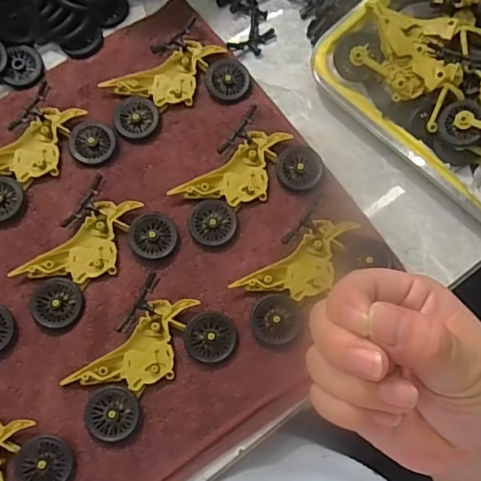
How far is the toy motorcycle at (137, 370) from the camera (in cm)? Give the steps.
Edge pixels: (86, 428), (223, 316)
Real size ≈ 12.7 cm
Size in the image = √((223 - 86)² + (428 - 316)²) = 177 px
Focal length ≈ 520 px
Depth = focal length × real size / size in the image = 520 × 12.7 / 177 = 37.3 cm
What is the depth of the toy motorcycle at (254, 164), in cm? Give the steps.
Edge pixels: (255, 105), (168, 196)
Real size ≈ 10.0 cm
Size in the image = √((255 - 168)² + (196 - 105)²) = 126 px
Depth = focal length × real size / size in the image = 520 × 10.0 / 126 = 41.3 cm
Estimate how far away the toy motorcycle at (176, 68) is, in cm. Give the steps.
Edge pixels: (98, 87), (229, 52)
Real size ≈ 11.4 cm
Size in the image = √((229 - 98)² + (87 - 52)²) = 136 px
Depth = focal length × real size / size in the image = 520 × 11.4 / 136 = 43.6 cm
